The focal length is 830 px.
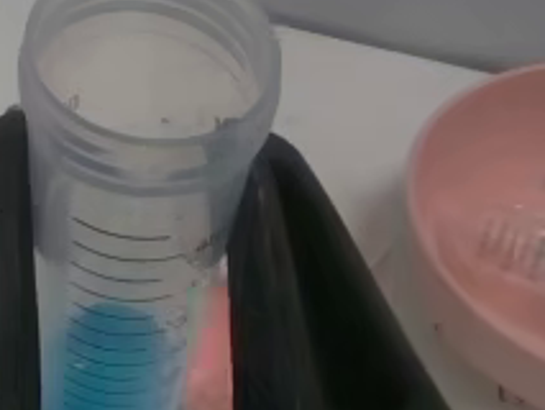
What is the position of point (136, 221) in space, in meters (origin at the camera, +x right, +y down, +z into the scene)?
(-0.018, 0.002, 0.108)

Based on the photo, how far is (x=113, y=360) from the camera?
130 mm

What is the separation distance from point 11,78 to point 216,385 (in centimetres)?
23.3

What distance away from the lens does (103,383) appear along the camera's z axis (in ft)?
0.44

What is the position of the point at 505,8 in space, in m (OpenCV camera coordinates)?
(0.111, -0.098, 0.452)

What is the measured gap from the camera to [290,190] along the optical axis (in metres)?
0.11

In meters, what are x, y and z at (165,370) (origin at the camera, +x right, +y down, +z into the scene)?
(-0.018, 0.027, 0.136)

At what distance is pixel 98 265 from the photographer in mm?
114

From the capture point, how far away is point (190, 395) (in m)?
0.34

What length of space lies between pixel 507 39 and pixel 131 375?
1.231 feet

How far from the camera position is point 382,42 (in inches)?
19.35

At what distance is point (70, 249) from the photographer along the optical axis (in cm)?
11.4

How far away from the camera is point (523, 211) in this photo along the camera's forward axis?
388mm

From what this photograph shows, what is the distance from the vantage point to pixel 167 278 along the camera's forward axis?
0.385 feet
